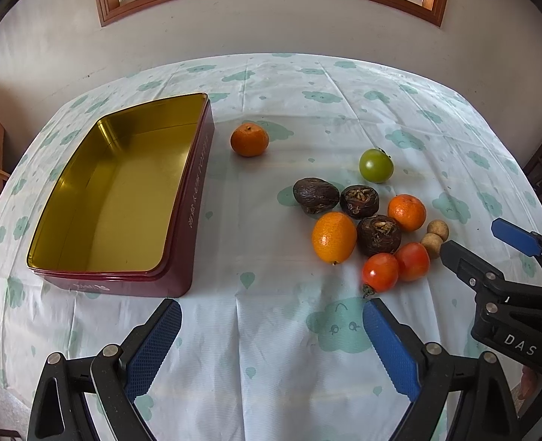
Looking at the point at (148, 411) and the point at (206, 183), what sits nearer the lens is the point at (148, 411).
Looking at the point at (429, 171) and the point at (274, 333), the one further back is the point at (429, 171).
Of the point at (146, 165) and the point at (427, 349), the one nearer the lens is the point at (427, 349).
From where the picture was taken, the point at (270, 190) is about 9 in away.
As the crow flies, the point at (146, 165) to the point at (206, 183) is 4 in.
